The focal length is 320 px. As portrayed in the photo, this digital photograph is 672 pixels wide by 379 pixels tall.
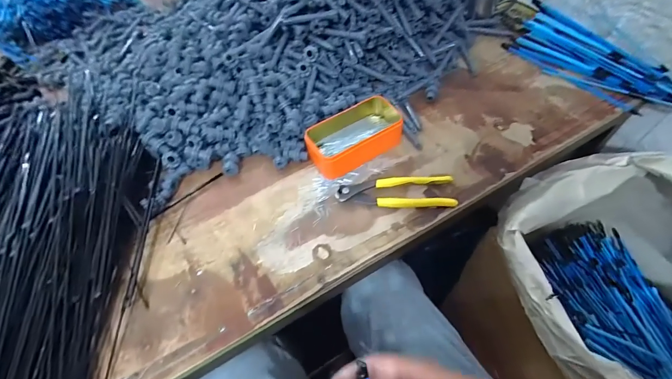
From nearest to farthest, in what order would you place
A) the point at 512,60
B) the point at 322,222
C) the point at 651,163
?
the point at 322,222
the point at 651,163
the point at 512,60

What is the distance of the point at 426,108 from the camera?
1.802 feet

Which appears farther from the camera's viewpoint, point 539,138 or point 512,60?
point 512,60

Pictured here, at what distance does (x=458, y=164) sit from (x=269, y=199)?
0.942 feet

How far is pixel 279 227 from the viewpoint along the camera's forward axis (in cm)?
44.5

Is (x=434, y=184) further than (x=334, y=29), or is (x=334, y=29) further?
(x=334, y=29)

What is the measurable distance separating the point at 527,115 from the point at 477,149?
11.3cm

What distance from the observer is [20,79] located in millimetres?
667

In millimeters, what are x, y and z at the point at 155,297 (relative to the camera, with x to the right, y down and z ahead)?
(-228, 136, 407)

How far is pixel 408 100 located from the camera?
55.4cm

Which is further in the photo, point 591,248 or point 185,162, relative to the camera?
point 591,248

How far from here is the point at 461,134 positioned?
1.657ft

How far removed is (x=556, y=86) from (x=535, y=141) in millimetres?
136

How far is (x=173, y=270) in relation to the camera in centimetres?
42.4

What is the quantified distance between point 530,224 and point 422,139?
20.0 cm

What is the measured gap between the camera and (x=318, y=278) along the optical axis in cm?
40.2

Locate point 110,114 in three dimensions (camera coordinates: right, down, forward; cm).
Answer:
(-35.1, -11.6, 50.6)

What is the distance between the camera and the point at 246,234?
0.443 m

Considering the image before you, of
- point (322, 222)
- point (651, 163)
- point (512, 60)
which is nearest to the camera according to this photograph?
point (322, 222)

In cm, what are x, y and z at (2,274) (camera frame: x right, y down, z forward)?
(-38.8, 9.8, 38.0)

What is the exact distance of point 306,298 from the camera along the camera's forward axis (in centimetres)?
39.1

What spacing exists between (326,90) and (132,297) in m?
0.416

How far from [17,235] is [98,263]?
11.0 centimetres
